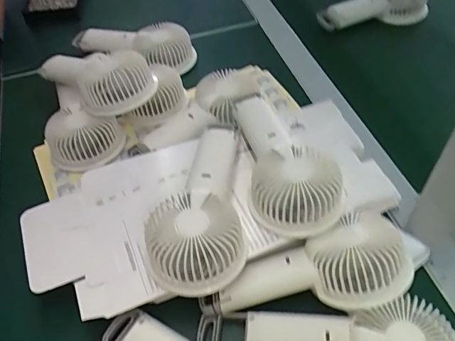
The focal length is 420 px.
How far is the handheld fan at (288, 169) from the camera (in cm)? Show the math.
Opposite edges: (258, 94), (282, 235)
Physical size ≈ 14.1 cm
Size in the image = sqrt((282 - 258)^2 + (235 - 94)^2) = 143 px
Depth = focal length * physical size / size in the image = 420 * 14.1 / 143 = 41.4 cm
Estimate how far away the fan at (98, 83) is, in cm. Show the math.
Opposite edges: (40, 75), (149, 67)
Physical size ≈ 13.2 cm
Size in the image = sqrt((149 - 40)^2 + (75 - 67)^2) = 109 px
Depth = focal length * physical size / size in the image = 420 * 13.2 / 109 = 50.9 cm
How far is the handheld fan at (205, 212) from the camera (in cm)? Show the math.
Opposite edges: (204, 130), (216, 292)
Physical size ≈ 15.1 cm
Size in the image = sqrt((216 - 204)^2 + (292 - 130)^2) = 162 px
Depth = focal length * physical size / size in the image = 420 * 15.1 / 162 = 39.1 cm
